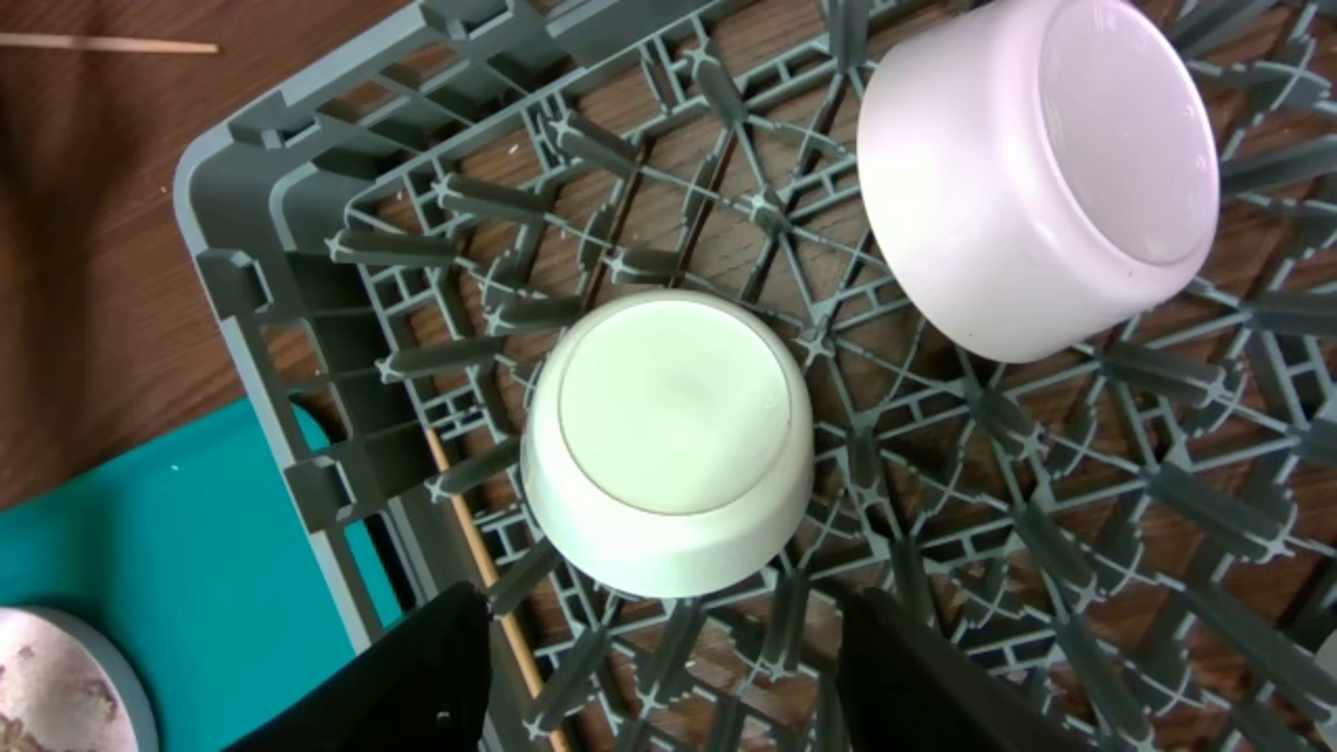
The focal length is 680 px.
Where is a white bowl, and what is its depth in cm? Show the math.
Position in the image: (665, 458)
Edge pixels: (666, 291), (666, 596)
Size in the image = 596 - 291 = 305 px
True size ≈ 11.0 cm
Depth = focal length · true size / size in the image = 680 · 11.0 / 305 = 24.5 cm
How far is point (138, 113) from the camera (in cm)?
39.9
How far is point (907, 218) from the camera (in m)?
0.20
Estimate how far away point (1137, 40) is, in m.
0.20
